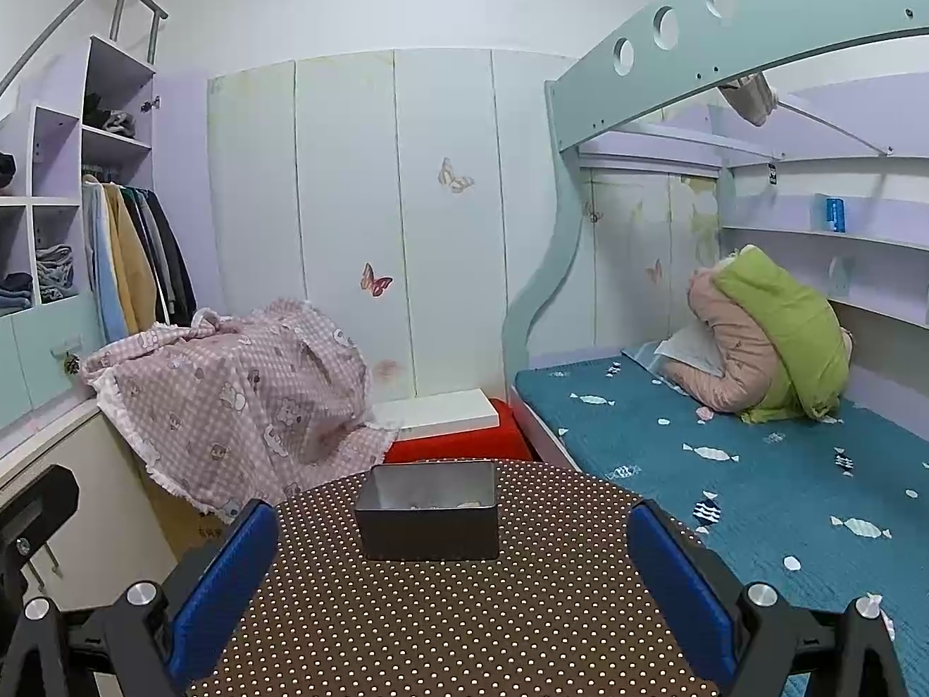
checking depth order, the dark metal box at pixel (427, 509) or the round desk at pixel (452, 663) nearer the camera?

The round desk.

Measure the width of the dark metal box at pixel (427, 509) from the image.

14.2 centimetres.

What's the distance between the round desk at pixel (452, 663) and the dark metal box at pixel (427, 509)?

15.0 centimetres.

